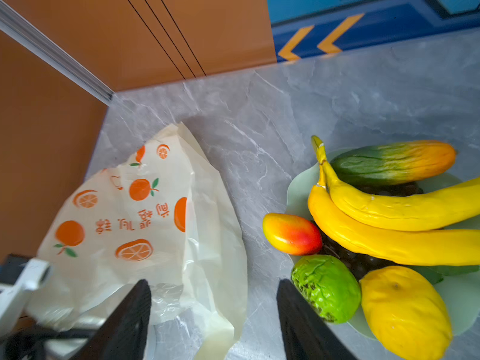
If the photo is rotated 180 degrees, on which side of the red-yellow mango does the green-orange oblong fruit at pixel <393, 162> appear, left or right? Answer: left
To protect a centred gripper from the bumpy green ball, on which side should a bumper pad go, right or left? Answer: right
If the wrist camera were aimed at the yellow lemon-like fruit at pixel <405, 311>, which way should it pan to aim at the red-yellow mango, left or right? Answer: left
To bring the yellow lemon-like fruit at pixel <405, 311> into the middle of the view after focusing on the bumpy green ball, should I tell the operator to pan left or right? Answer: right
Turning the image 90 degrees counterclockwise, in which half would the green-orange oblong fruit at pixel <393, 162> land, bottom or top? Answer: top
